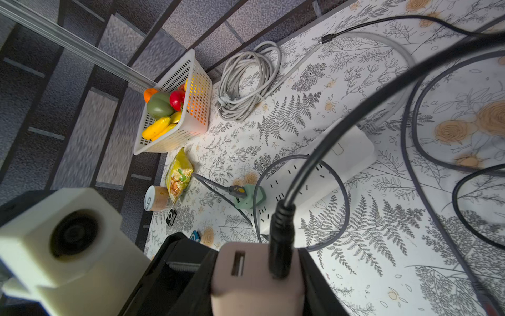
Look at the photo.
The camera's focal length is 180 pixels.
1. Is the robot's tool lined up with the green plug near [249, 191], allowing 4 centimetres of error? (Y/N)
N.
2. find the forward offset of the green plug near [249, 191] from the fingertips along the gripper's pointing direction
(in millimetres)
177
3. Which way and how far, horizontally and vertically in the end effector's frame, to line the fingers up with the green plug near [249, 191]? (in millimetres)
left by 10 / down by 88
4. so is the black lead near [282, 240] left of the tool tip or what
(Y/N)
N.
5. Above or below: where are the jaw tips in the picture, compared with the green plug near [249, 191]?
Below.
